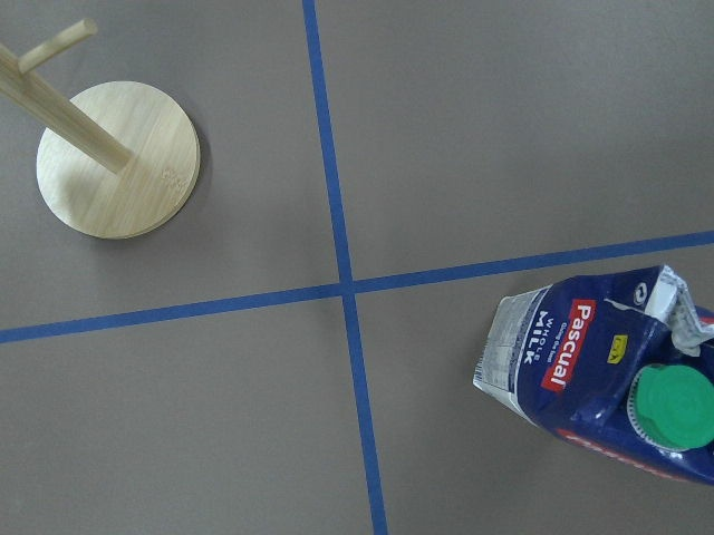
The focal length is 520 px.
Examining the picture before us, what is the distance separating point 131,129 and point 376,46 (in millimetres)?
206

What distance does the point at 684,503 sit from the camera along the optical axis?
370mm

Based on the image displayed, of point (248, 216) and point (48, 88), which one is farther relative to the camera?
point (248, 216)

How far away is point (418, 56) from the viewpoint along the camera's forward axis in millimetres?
421

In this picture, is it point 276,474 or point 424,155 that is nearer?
point 276,474

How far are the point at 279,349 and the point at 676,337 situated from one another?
0.266 m

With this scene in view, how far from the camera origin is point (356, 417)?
15.05 inches

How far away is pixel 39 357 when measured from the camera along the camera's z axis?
39.3 centimetres

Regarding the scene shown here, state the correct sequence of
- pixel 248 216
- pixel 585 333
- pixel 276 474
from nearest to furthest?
1. pixel 585 333
2. pixel 276 474
3. pixel 248 216

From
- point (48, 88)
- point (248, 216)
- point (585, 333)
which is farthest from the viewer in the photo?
point (248, 216)

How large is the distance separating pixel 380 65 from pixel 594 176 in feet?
0.625

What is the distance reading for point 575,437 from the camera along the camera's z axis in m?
0.214

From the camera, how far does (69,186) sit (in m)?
0.400

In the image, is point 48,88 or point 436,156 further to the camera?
point 436,156

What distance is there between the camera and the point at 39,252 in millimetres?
404

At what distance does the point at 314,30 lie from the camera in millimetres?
426

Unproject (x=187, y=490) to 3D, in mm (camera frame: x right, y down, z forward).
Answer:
(-123, 161, 377)

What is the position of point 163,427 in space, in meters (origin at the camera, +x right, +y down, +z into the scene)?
(-0.143, 0.116, 0.384)

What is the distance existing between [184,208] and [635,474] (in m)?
0.390

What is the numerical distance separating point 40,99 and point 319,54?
0.695 feet

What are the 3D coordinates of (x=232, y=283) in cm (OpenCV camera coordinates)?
(-9.6, 1.0, 39.8)

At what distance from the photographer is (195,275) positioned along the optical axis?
399 mm

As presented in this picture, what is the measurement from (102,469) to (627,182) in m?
0.452
